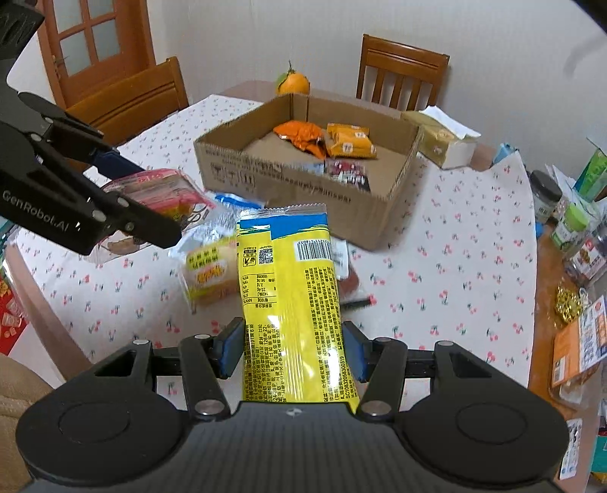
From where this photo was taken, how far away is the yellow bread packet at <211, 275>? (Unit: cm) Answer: Looks like 26.7 centimeters.
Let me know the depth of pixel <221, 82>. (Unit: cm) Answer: About 150.8 centimeters.
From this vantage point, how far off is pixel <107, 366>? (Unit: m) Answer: Maybe 0.066 meters.
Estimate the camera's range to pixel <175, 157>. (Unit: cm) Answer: I'd estimate 44.2 centimeters.
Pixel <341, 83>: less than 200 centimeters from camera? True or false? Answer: True
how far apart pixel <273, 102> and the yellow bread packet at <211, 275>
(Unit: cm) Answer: Just about 32.9 centimeters.
